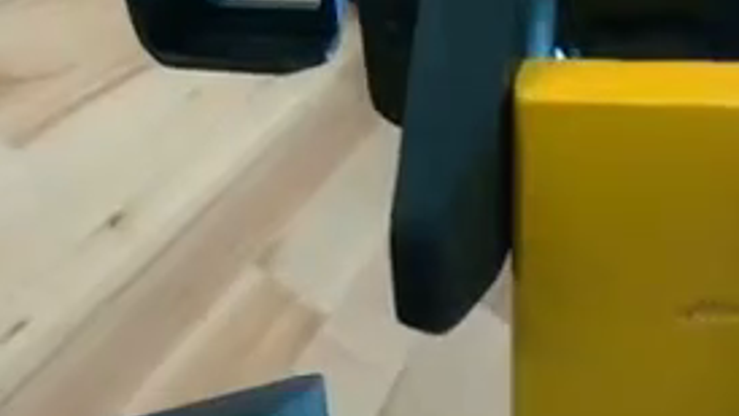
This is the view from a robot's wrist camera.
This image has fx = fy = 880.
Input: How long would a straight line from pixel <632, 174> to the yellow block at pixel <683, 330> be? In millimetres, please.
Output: 17 mm
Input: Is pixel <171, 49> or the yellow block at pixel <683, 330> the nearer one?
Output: the yellow block at pixel <683, 330>
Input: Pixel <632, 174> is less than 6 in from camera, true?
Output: yep
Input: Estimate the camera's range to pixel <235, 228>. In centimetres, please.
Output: 43.8 cm
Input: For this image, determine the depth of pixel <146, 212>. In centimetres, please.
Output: 41.8 cm
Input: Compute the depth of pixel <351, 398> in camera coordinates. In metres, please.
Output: 0.396 m
